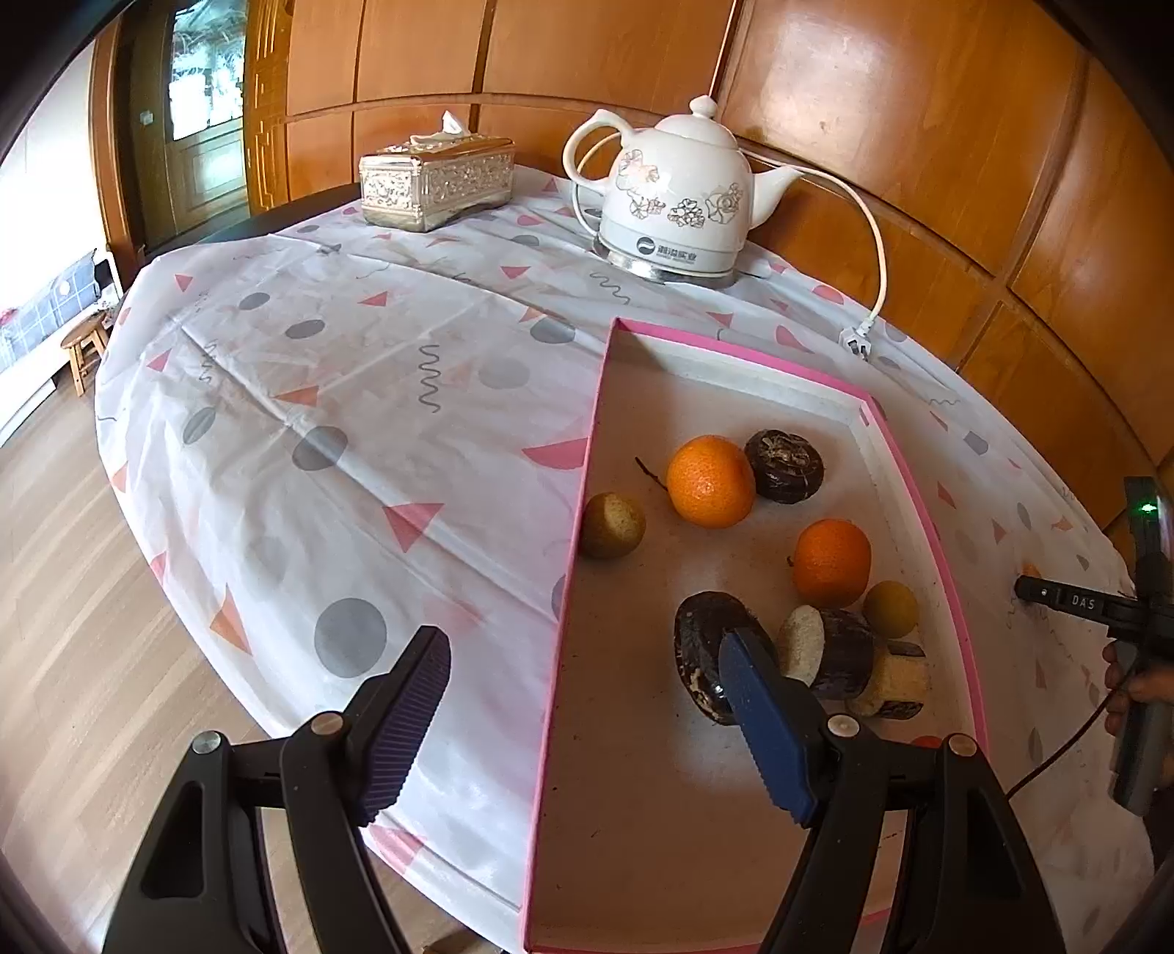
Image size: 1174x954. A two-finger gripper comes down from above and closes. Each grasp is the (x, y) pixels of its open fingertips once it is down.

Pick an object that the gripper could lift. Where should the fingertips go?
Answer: [[642, 471], [761, 537]]

